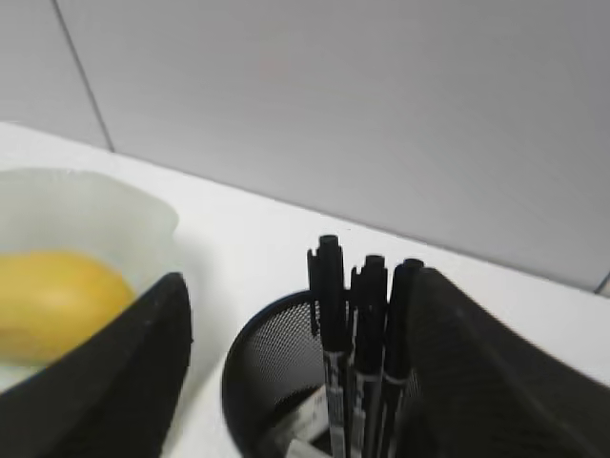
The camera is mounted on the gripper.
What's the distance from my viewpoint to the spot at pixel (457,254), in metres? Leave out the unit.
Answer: 0.328
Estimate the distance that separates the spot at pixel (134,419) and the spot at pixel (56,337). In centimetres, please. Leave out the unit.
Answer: 16.3
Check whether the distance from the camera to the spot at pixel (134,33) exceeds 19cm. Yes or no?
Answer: Yes.
